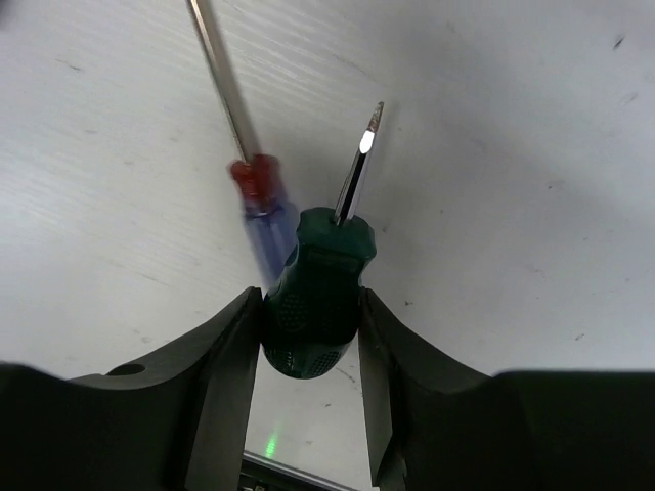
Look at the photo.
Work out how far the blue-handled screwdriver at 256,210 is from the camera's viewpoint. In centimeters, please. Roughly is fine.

about 15 centimeters

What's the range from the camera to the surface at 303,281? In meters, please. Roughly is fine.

about 0.12 meters

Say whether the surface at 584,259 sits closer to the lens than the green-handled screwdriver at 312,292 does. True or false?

false

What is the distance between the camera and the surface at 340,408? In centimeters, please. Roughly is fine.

about 25 centimeters

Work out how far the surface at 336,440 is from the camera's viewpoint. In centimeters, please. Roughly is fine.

about 28 centimeters

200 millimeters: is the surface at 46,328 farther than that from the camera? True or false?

true

